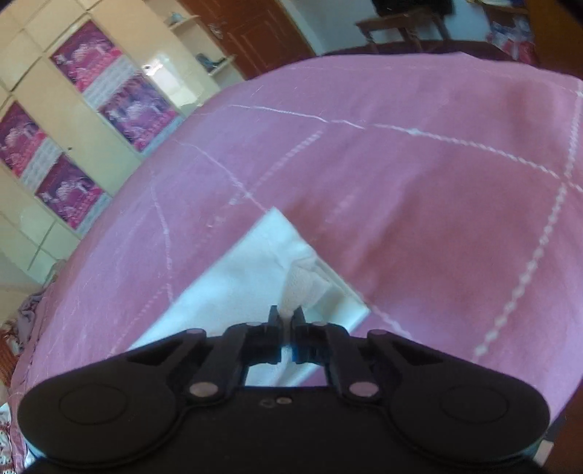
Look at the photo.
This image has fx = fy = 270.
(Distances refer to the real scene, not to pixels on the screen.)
The Euclidean distance from point (453, 108) to point (489, 190) measures 14.5 cm.
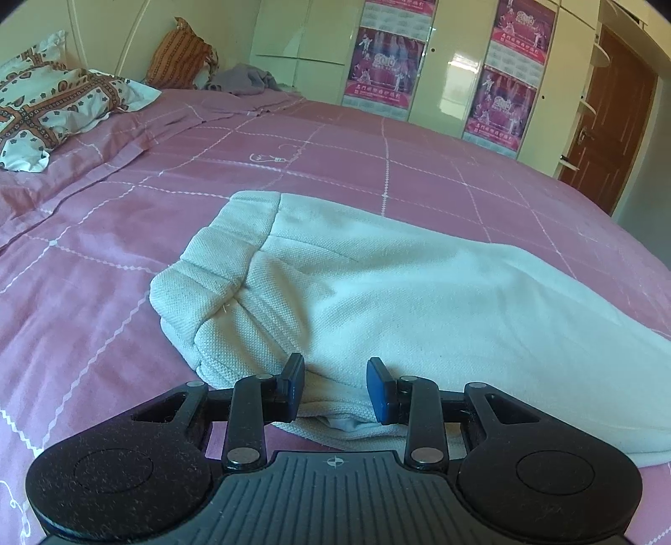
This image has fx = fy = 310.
The Euclidean distance from point (271, 33) to point (169, 162) measures 182.4 cm.
